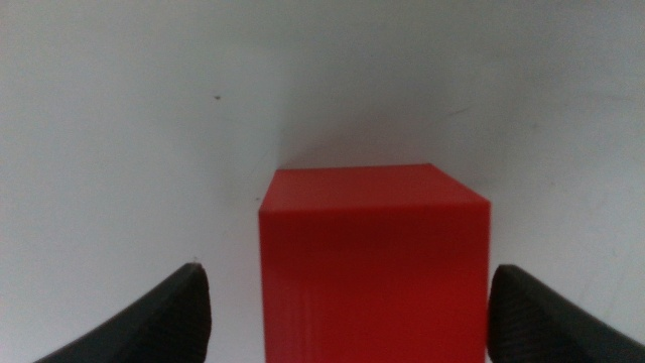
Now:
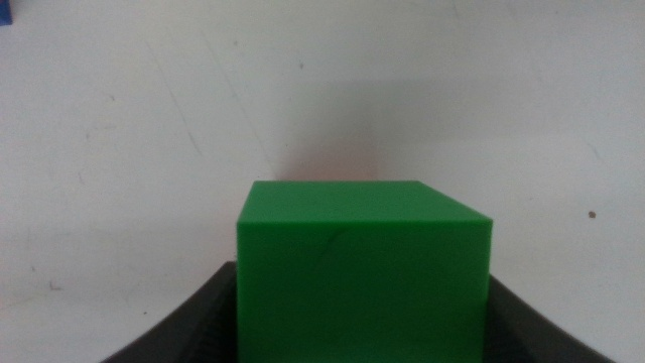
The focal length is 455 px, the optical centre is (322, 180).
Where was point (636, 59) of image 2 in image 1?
out of view
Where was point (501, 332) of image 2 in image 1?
on the gripper
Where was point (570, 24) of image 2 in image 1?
out of view
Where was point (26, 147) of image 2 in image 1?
out of view
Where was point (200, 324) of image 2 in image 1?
on the gripper
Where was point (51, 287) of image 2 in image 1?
out of view
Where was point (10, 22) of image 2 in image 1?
out of view
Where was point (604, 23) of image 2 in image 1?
out of view
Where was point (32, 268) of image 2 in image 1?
out of view
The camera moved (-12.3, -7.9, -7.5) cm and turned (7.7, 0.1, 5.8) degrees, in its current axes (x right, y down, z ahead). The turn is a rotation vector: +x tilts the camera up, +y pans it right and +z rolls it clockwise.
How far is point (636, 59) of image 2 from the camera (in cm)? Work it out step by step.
Match in image 1: out of view, so can't triangulate
Depth ~ 21.1 cm
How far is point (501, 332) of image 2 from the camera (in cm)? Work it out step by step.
Match in image 1: it moves with the camera, so can't triangulate
Depth ~ 9.0 cm
